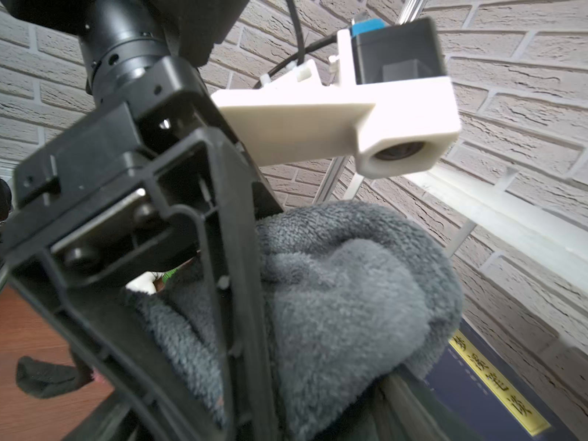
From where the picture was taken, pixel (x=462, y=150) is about 22 in away.
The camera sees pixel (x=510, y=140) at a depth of 19 in.
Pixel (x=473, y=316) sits 20 in from the camera.
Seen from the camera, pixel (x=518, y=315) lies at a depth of 18 in.
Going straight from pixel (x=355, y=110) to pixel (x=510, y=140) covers 22 in.
